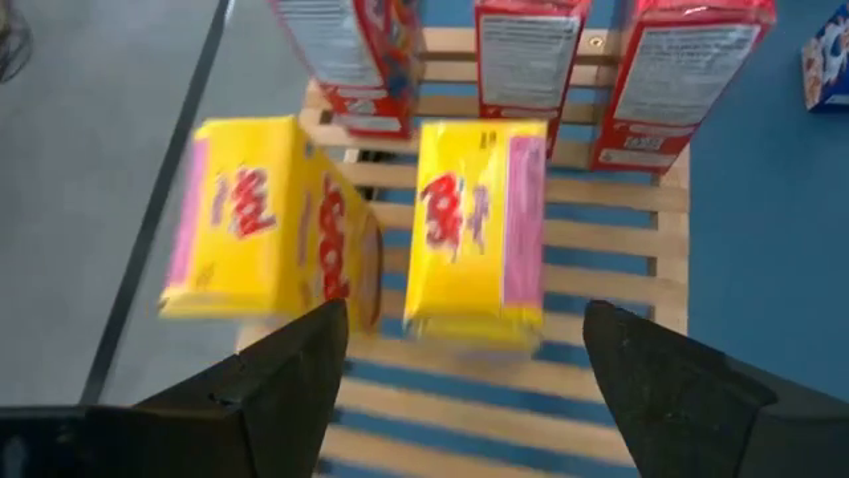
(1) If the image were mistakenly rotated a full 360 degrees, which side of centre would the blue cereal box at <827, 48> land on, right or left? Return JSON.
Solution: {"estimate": "right"}
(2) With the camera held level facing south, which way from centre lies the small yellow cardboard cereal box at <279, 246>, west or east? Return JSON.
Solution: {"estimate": "east"}
